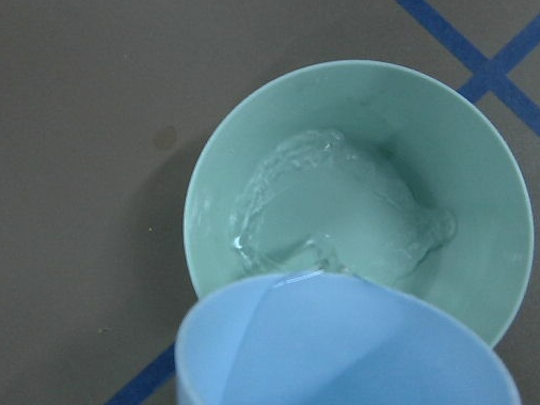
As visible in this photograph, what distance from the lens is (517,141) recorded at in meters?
0.220

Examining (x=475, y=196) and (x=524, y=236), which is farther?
(x=475, y=196)

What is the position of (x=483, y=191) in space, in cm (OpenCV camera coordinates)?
(8.1, -0.4, 18.6)

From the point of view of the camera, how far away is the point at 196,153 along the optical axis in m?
0.224

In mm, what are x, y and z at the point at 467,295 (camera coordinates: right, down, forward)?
(74, 35, 185)

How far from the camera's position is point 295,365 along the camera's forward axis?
0.504 ft

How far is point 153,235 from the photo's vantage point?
0.219m

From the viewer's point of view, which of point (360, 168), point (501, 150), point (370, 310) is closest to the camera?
point (370, 310)

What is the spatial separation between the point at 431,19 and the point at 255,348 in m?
0.172

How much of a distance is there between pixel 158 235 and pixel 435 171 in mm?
122

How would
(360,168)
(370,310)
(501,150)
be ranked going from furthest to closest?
(360,168), (501,150), (370,310)

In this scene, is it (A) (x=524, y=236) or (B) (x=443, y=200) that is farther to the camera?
(B) (x=443, y=200)

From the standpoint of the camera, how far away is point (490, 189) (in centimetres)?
18.3

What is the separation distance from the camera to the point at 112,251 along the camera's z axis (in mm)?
218

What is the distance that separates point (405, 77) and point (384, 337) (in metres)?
0.093

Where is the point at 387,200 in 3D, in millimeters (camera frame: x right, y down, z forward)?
(51, -1, 212)

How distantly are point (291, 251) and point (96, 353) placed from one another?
9.4cm

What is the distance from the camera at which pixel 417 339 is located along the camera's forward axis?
5.69 inches

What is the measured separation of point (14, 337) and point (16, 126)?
0.314 ft

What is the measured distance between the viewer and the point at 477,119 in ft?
0.577

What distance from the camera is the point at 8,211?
0.223m

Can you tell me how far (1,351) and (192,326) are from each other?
133 millimetres
